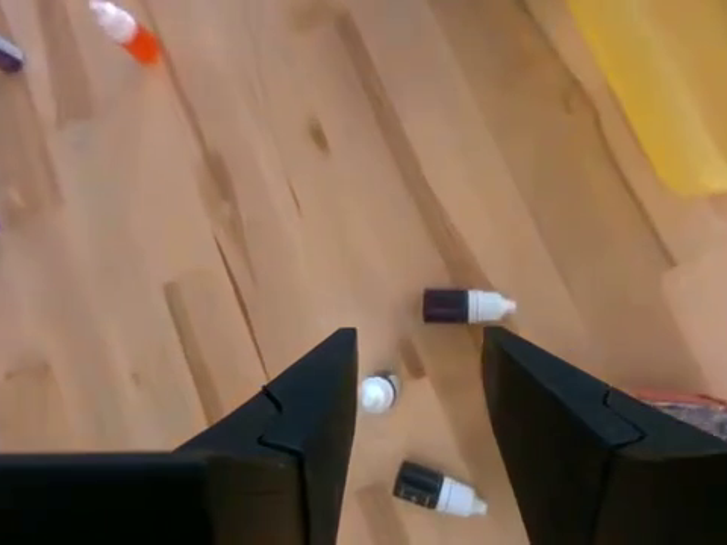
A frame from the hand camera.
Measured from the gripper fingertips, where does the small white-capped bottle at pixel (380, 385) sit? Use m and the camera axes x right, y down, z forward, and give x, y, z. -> (-0.012, 0.038, 0.136)
